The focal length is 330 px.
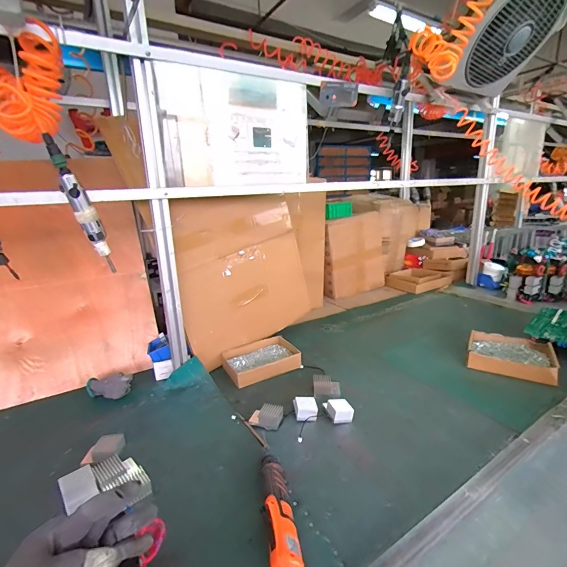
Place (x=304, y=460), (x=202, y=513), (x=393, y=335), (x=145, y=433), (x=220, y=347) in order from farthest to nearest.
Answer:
(x=393, y=335), (x=220, y=347), (x=145, y=433), (x=304, y=460), (x=202, y=513)

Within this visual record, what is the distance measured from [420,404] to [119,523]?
701 millimetres

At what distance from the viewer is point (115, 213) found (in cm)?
104.3

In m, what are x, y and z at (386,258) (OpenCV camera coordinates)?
(0.592, -0.144, 1.895)

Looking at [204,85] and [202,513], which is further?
[204,85]

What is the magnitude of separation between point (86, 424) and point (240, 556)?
1.717ft

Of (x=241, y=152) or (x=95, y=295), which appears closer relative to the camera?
(x=241, y=152)

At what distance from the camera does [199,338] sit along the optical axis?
0.98 m

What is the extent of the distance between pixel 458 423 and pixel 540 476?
165mm

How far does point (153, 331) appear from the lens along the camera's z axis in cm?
109.8

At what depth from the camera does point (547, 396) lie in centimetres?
84.1

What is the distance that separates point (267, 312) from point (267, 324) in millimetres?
41

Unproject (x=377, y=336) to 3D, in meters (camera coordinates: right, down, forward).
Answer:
(0.344, 0.195, 1.206)

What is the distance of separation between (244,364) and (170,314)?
271mm

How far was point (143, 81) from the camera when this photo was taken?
77.2cm

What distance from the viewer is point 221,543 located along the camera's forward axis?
20.06 inches

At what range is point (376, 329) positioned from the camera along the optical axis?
126.7 centimetres

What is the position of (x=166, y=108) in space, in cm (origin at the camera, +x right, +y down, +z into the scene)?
(-28.5, -42.9, 80.5)

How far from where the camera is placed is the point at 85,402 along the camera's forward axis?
914 mm

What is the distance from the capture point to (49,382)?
976mm

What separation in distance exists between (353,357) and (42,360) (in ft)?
3.09

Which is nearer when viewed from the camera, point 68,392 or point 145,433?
point 145,433

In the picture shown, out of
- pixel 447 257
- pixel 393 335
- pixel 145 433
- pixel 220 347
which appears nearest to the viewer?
pixel 145 433
